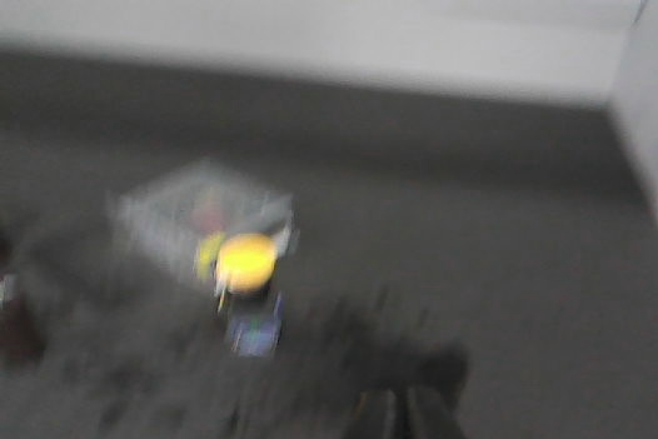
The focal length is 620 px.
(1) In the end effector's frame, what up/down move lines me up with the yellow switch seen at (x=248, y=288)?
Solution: 0.084 metres down
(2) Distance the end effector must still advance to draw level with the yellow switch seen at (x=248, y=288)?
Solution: 0.286 metres
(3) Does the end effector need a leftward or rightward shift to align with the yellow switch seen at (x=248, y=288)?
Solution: left
